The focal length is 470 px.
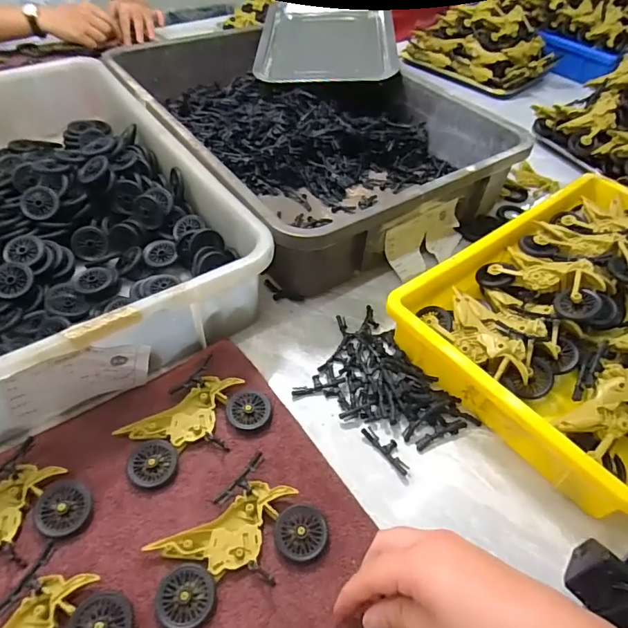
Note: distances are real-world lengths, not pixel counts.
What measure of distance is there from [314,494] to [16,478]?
221 millimetres

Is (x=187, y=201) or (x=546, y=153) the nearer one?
(x=187, y=201)

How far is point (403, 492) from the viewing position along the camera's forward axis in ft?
1.20

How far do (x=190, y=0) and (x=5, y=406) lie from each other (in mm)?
1469

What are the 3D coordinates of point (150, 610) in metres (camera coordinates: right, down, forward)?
(-0.105, 0.191, 0.301)

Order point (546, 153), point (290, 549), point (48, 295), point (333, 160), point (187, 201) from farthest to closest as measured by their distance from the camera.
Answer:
point (546, 153), point (333, 160), point (187, 201), point (48, 295), point (290, 549)

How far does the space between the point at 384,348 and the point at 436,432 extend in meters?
0.10

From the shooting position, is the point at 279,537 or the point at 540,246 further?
the point at 540,246

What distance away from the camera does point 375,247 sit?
19.86 inches

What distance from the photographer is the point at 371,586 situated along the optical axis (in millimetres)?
275

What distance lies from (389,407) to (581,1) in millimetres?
963

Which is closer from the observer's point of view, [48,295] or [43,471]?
[43,471]

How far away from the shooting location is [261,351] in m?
0.46

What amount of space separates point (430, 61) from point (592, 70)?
0.986 feet

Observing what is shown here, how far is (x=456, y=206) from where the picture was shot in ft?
1.81

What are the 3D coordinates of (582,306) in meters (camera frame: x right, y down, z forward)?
(0.241, -0.007, 0.419)

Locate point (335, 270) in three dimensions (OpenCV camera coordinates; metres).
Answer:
(0.023, -0.047, 0.503)

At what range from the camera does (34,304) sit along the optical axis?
456 mm

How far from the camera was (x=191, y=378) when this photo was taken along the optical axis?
15.96 inches

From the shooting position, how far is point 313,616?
30.4cm

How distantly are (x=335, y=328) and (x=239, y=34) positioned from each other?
601 millimetres

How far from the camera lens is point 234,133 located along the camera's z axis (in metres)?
0.63

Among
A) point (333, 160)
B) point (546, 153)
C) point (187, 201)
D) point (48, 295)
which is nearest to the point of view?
point (48, 295)
